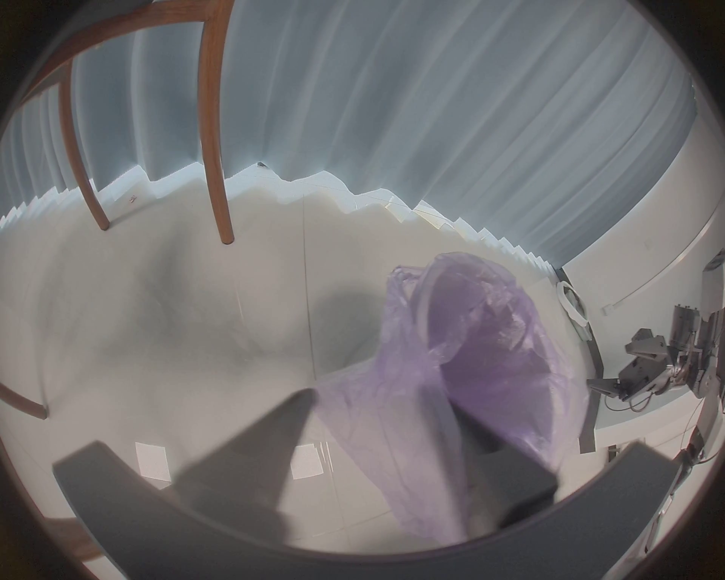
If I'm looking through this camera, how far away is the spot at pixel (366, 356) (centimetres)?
36.3cm

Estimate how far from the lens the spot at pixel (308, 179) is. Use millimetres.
562mm

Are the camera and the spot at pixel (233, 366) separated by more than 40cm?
no

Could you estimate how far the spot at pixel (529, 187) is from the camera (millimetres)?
636mm

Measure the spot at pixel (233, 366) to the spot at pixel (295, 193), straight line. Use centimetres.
46.5cm

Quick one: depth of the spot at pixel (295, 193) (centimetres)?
50.7cm

